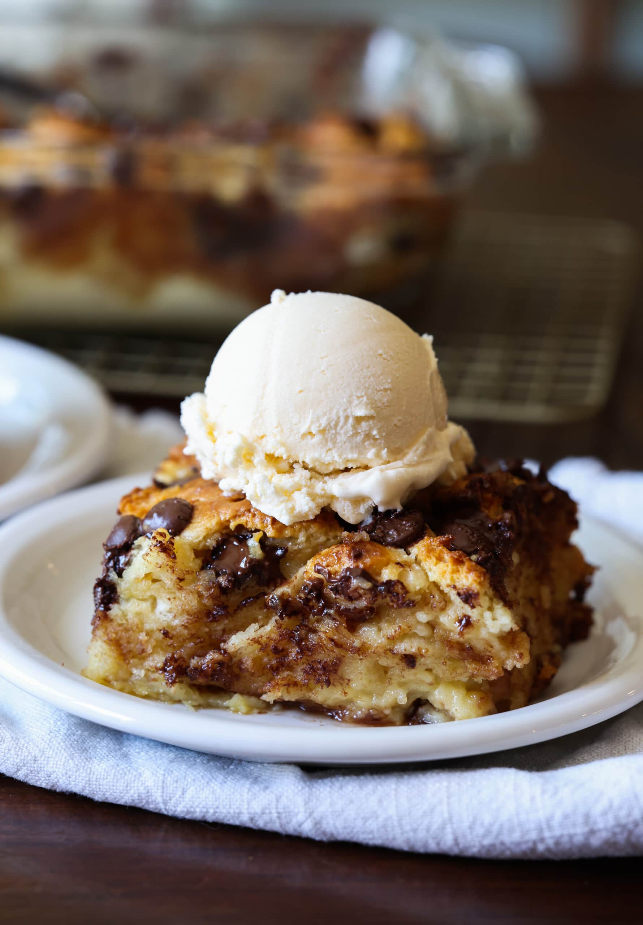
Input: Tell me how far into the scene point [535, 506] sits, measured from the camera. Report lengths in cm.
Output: 36.7 cm
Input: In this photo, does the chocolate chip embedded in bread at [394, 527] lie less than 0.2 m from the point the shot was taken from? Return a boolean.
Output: false
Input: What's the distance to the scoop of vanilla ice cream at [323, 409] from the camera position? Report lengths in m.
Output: 0.345 m
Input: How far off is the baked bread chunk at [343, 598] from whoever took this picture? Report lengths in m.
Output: 0.330 m
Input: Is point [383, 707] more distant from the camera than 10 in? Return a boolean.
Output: true
